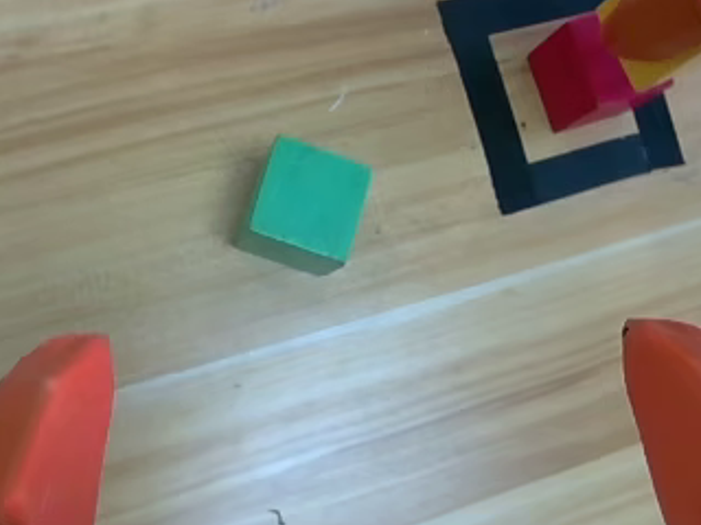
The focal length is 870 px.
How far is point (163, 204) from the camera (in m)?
0.36
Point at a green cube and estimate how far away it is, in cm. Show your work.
Position in the image: (307, 206)
Opposite edges: (287, 263), (326, 151)
Size in pixels = sqrt((326 - 287)^2 + (263 - 151)^2) = 119 px
Actual size: about 4.6 cm
Depth = focal length * actual size / size in pixels = 870 * 4.6 / 119 = 33.6 cm
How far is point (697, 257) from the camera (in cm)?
41.4
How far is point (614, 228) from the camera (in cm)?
40.5
